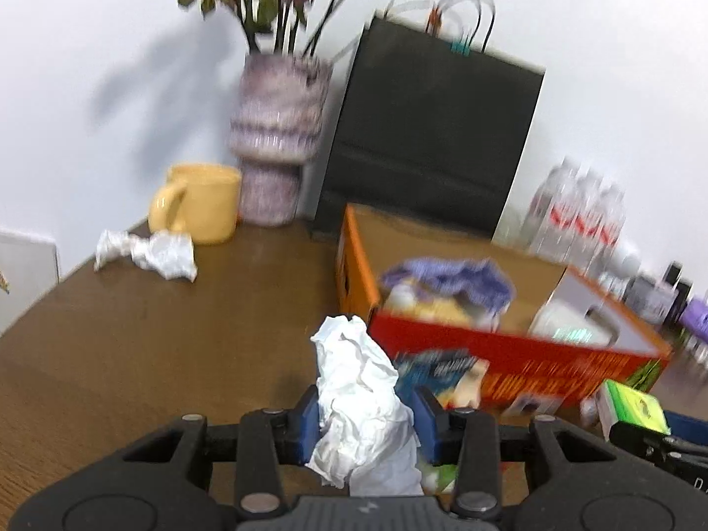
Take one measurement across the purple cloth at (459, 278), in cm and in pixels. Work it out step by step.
True span ≈ 9.9 cm
Opposite edges: (399, 264), (514, 291)
Span in pixels = √((514 − 399)² + (291 − 264)²) = 118 px
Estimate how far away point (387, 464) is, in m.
0.128
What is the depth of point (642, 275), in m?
0.674
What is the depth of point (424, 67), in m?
0.417
